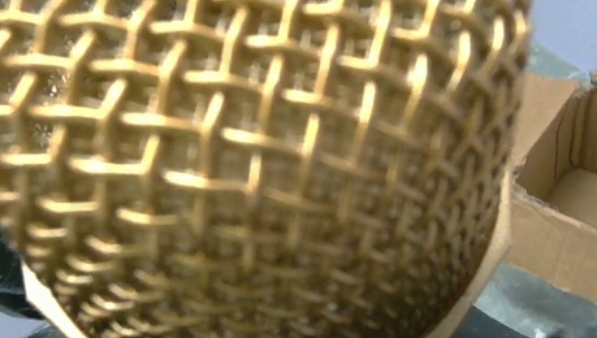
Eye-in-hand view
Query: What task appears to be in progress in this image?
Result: Possibly handling a microphone near a box
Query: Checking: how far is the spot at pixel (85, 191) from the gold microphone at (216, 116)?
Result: ~1.3 centimeters.
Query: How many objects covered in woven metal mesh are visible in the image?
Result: One object
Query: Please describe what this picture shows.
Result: The picture shows a close-up of a rounded, gold-coloured wire mesh that resembles the head of a microphone, with part of an open cardboard box visible on the right.
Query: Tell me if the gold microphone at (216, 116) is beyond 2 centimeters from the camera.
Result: Yes.
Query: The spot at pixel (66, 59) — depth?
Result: ~4.9 centimeters.
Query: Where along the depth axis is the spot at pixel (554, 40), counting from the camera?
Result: ~70.3 centimeters.
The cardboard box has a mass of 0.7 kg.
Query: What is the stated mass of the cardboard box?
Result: 0.7 kg
